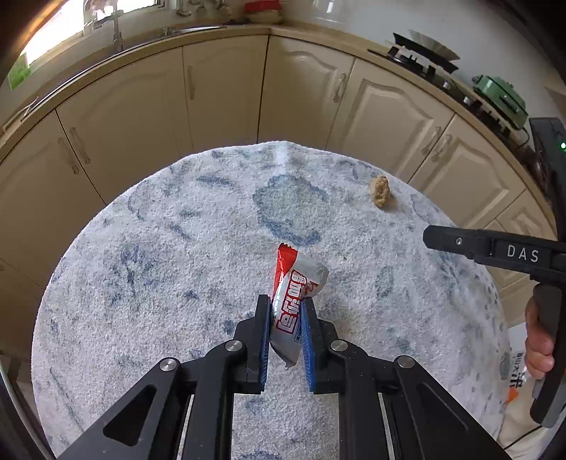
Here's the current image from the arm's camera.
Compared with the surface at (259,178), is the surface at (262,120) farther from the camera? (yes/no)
Yes.
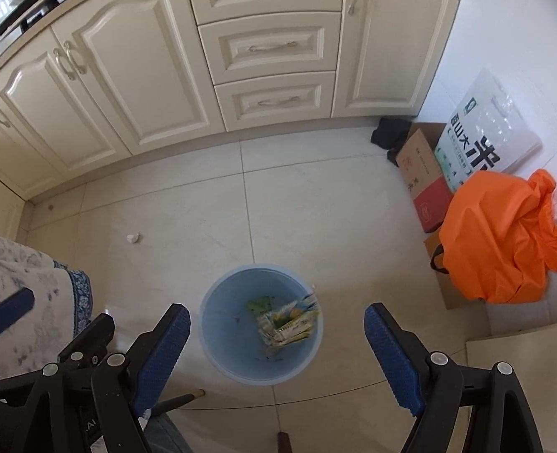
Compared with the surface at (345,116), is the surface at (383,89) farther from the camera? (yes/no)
No.
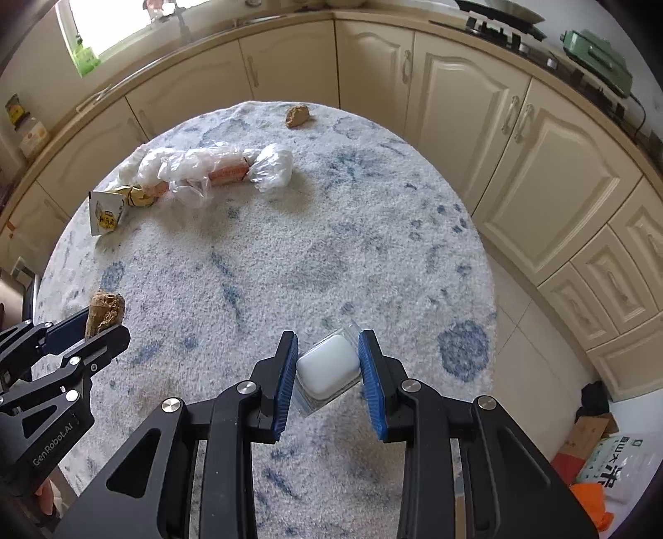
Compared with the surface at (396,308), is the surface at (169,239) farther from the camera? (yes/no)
Yes.
